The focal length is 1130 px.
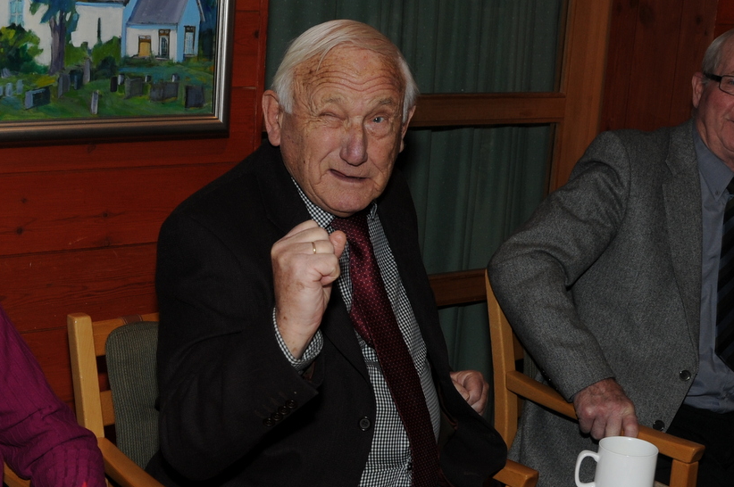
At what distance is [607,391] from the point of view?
242 cm

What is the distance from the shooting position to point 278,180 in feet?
6.82

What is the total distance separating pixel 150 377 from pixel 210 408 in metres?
0.45

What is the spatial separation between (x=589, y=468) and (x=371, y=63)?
109cm

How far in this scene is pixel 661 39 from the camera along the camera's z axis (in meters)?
3.72

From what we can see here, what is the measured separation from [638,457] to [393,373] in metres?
0.51

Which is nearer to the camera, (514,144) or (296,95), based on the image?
(296,95)

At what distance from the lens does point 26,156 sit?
2.49 metres

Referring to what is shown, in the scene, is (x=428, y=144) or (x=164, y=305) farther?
(x=428, y=144)

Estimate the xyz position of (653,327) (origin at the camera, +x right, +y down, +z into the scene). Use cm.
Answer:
(67, 20, 269)

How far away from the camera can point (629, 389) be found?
8.78 feet

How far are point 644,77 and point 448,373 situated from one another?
186 centimetres

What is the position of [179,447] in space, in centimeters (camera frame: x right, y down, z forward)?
(-30, 33, 179)

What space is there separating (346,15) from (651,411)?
1.28 meters

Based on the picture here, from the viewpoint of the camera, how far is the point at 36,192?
2527mm

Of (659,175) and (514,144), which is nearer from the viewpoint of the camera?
(659,175)

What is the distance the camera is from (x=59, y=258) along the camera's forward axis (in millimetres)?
2603

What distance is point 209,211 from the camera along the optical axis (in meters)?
1.98

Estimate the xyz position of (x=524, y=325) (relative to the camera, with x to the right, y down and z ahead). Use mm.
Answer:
(355, 186, 2573)

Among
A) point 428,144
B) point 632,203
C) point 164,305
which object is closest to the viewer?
point 164,305

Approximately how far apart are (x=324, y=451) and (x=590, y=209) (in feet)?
3.45

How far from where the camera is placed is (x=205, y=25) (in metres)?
2.69

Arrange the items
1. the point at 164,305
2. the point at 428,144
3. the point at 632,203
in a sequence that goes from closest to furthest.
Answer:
the point at 164,305
the point at 632,203
the point at 428,144
